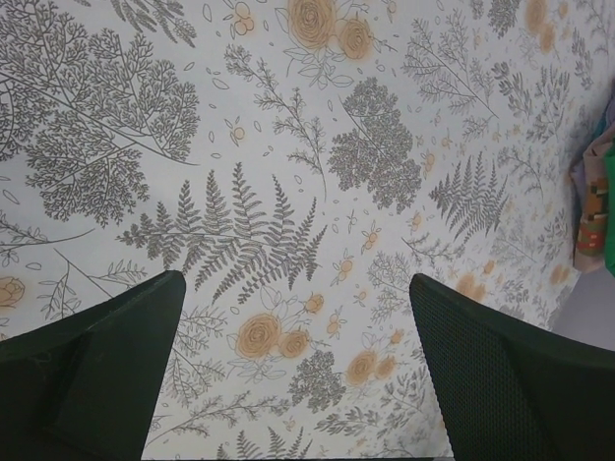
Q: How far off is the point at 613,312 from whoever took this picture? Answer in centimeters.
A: 69.3
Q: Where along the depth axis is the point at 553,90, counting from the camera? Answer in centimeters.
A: 47.1
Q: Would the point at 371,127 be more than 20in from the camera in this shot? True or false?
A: false
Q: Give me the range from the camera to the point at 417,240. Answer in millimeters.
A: 396
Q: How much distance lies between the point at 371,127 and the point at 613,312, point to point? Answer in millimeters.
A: 664
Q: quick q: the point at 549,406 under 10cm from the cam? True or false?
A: true
